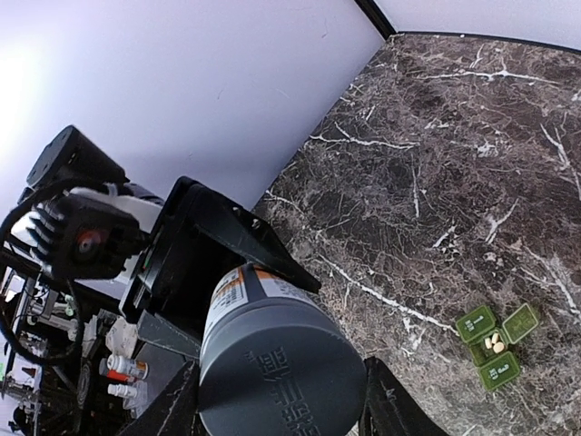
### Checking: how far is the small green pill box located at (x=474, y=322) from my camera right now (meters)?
0.270

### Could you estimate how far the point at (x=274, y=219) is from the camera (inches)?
25.4

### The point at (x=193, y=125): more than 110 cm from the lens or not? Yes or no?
No

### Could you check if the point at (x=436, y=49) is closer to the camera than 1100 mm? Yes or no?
Yes

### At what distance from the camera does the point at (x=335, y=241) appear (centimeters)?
50.0

